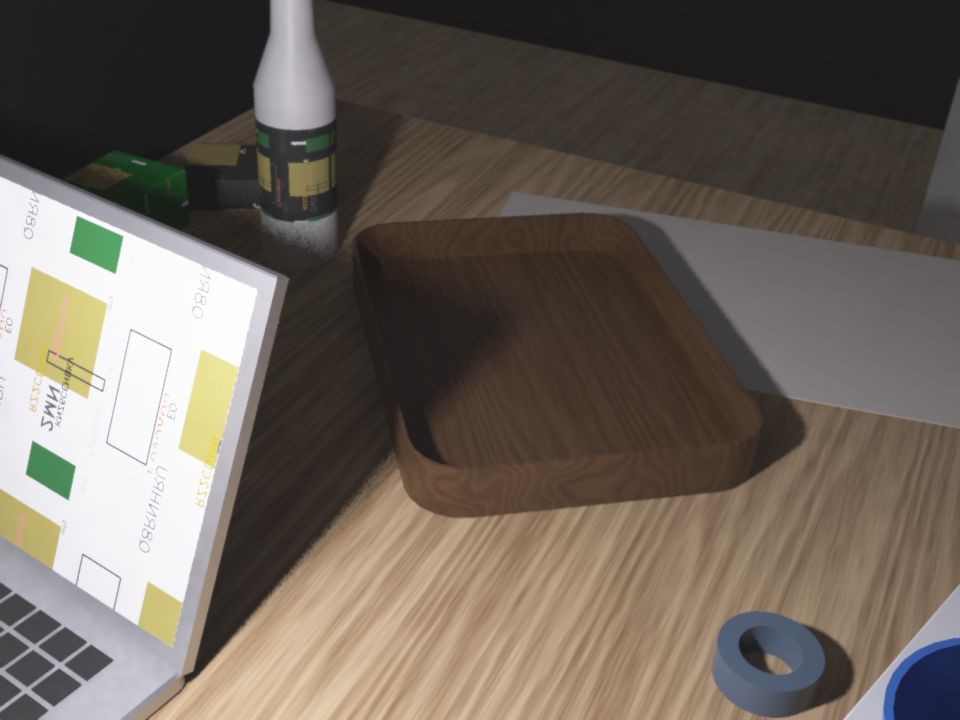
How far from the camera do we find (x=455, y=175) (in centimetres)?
108.2

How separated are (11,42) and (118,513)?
1.556ft

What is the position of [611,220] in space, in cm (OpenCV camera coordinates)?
(10.5, -11.1, 94.4)

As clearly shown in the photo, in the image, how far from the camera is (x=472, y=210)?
102.4cm

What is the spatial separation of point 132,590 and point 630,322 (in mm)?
431

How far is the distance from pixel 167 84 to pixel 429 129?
25.4 centimetres

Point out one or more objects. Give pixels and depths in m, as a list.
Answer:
- tray (544, 367): 0.817 m

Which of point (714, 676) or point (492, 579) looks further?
point (492, 579)

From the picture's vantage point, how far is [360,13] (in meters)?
4.50

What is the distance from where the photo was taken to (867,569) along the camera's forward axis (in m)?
0.67

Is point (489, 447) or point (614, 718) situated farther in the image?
point (489, 447)

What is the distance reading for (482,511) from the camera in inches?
27.02

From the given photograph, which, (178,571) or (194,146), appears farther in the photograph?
(194,146)

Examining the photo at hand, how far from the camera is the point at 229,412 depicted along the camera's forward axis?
1.767ft

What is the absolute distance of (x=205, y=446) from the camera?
54.7 cm

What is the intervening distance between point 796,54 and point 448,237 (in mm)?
3281

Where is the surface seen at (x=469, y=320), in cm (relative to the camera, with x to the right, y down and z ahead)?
(-0.8, -2.9, 86.4)

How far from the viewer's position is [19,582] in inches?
24.01
